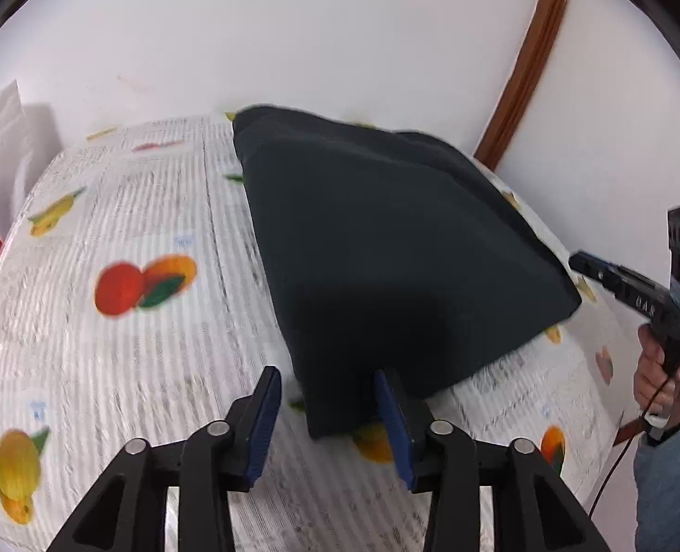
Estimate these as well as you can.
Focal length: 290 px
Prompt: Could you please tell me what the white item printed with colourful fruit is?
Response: It is a cloth-like covering, such as a tablecloth, spread over a flat surface.

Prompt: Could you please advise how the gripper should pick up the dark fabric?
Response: Pinch a loose edge and lift gently.

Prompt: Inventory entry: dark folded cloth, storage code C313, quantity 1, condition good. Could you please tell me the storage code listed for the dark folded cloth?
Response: C313

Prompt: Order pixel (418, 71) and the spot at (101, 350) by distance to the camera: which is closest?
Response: The spot at (101, 350).

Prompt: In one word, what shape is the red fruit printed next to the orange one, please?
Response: Round

